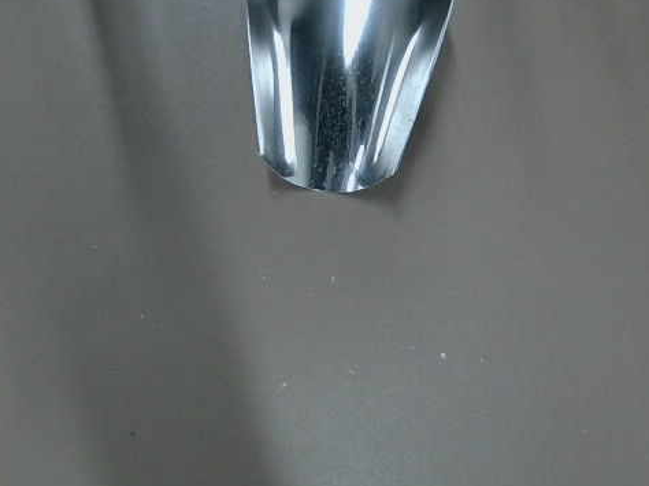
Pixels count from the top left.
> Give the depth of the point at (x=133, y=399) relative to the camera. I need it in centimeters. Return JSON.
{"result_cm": 33.0}
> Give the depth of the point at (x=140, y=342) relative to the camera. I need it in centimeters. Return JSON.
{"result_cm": 32.9}
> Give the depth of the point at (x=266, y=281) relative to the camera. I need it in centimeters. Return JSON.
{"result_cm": 32.9}
